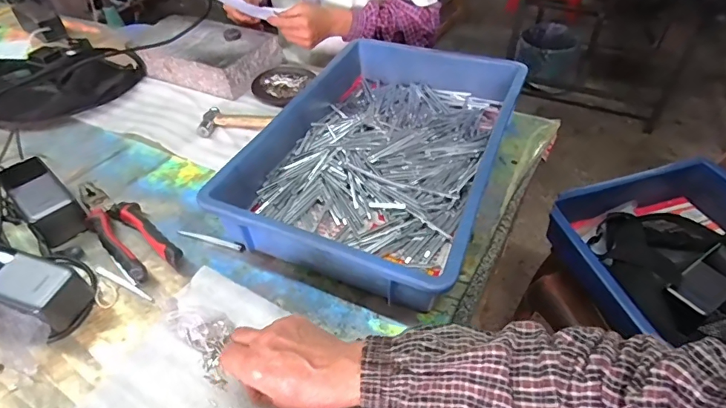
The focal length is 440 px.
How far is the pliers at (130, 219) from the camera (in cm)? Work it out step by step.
Edges: (79, 186), (182, 264)
True span parallel to the image plane ≈ 16.2 cm
Span in pixels = sqrt((182 - 79)^2 + (264 - 186)^2) = 129 px
Distance from the camera = focal length * true span / span in pixels = 440 * 16.2 / 129 = 55.3 cm
